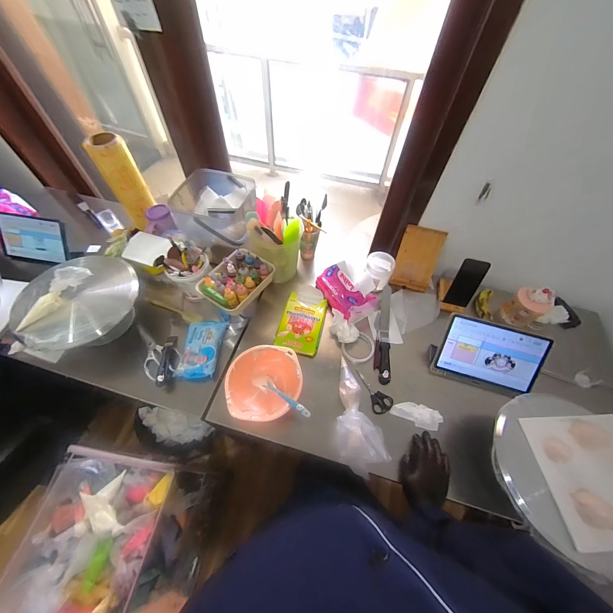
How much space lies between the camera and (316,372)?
746 mm

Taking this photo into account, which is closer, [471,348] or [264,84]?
[471,348]

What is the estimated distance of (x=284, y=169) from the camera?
7.477 feet

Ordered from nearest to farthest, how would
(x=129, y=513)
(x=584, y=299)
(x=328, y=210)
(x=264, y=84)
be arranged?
(x=129, y=513) → (x=584, y=299) → (x=264, y=84) → (x=328, y=210)

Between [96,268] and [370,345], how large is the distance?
0.783 meters

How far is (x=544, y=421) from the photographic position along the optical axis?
21.36 inches

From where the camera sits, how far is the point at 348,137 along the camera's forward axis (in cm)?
204.0

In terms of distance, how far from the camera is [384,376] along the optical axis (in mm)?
723

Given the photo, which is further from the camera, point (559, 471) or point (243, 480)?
point (243, 480)

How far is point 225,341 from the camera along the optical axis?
0.838 metres

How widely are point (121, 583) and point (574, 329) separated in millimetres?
1309

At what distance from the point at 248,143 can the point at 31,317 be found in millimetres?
2025

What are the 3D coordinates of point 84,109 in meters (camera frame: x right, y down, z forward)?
(-0.976, -0.867, 1.161)

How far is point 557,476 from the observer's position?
0.495m

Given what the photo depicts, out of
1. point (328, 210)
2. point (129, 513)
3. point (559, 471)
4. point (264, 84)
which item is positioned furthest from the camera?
point (328, 210)

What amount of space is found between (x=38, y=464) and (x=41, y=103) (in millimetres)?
1259

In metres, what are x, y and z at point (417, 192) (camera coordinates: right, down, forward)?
(0.314, -0.324, 0.749)

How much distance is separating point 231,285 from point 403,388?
54.6 cm

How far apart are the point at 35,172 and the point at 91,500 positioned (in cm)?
124.4

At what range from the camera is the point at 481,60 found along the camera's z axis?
1.646 feet

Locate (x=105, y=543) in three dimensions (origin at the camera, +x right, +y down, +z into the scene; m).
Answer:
(-0.428, 0.507, 0.564)

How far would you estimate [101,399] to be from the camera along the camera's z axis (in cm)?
110.9

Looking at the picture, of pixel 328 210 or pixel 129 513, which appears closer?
pixel 129 513
